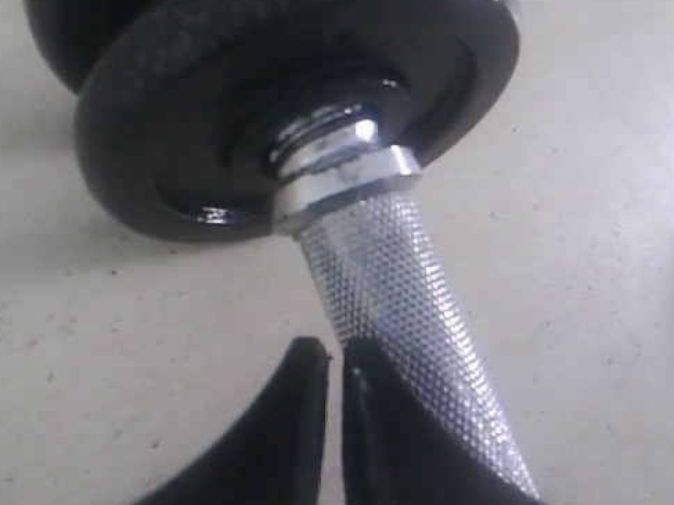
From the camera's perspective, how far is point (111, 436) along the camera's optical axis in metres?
0.156

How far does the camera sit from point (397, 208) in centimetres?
12.5

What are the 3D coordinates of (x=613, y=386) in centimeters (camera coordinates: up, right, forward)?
(-4.3, 8.9, 21.9)

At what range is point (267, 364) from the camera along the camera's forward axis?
0.176 m

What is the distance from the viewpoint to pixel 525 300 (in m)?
0.215

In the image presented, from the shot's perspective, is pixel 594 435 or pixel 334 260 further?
pixel 594 435

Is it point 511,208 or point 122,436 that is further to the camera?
point 511,208

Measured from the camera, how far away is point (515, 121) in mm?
239

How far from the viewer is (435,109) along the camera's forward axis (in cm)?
14.4

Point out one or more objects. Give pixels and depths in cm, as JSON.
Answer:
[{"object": "cross-hatched shaft", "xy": [397, 288], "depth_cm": 12.2}]

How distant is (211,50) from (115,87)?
16 mm

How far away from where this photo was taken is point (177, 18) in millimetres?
97

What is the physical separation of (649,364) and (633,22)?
0.149 meters

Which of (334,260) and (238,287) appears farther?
(238,287)

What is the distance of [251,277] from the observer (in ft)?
0.594

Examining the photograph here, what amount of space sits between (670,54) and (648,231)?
0.302 ft

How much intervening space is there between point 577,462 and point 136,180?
0.154 m

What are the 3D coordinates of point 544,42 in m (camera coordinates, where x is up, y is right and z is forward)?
(0.081, 0.080, 0.259)
